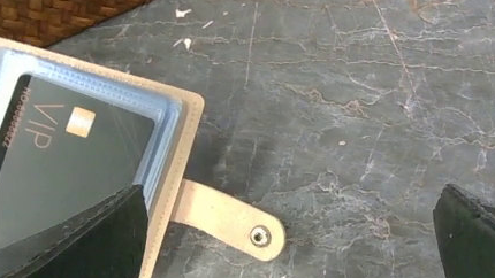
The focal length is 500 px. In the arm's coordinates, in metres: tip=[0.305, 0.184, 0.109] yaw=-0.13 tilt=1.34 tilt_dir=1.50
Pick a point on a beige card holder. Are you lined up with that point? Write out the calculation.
Beige card holder: at (191, 205)
Spot straight below the gripper: (338, 260)
Gap right in the picture ≈ -0.060 m
Gap up in the picture ≈ 0.020 m
Picture right, in the arm's axes = (cos(yaw), sin(yaw)) = (cos(-0.13), sin(-0.13)) = (0.992, -0.130)
Picture up, in the arm's axes = (-sin(yaw), cos(yaw)) = (0.130, 0.992)
Move = gap right · picture right + gap up · picture up = -0.060 · (0.992, -0.130) + 0.020 · (0.130, 0.992) = (-0.057, 0.028) m
New position = tip + move = (0.305, 0.184) + (-0.057, 0.028) = (0.248, 0.212) m
Length of the move = √((-0.057)² + 0.028²) = 0.064 m
Lined up (within 0.02 m)? 0.064 ≥ 0.02, so no
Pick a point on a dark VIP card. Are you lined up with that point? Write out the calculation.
Dark VIP card: at (73, 141)
Spot straight below the gripper: (338, 260)
Gap right in the picture ≈ -0.093 m
Gap up in the picture ≈ 0.034 m
Picture right, in the arm's axes = (cos(yaw), sin(yaw)) = (cos(-0.13), sin(-0.13)) = (0.992, -0.130)
Picture up, in the arm's axes = (-sin(yaw), cos(yaw)) = (0.130, 0.992)
Move = gap right · picture right + gap up · picture up = -0.093 · (0.992, -0.130) + 0.034 · (0.130, 0.992) = (-0.088, 0.046) m
New position = tip + move = (0.305, 0.184) + (-0.088, 0.046) = (0.217, 0.230) m
Length of the move = √((-0.088)² + 0.046²) = 0.099 m
Lined up (within 0.02 m)? 0.099 ≥ 0.02, so no
